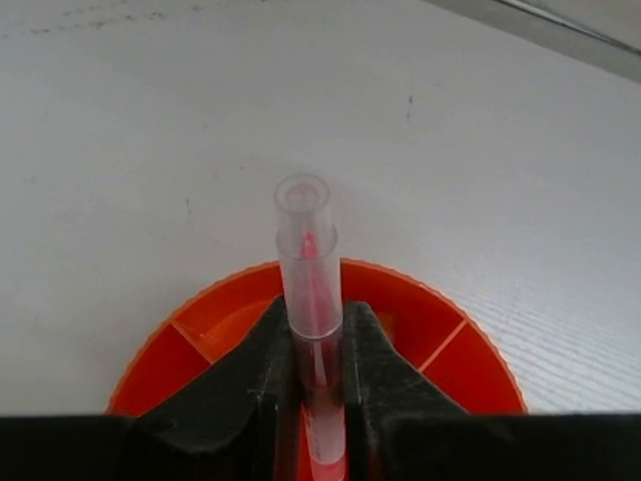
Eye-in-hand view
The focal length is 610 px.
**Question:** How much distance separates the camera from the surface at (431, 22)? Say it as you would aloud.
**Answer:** thirty-five centimetres

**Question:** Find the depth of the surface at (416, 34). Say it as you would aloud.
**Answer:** thirty-four centimetres

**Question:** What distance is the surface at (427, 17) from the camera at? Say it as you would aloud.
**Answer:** thirty-five centimetres

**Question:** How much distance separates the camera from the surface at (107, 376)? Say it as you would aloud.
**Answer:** twenty-nine centimetres

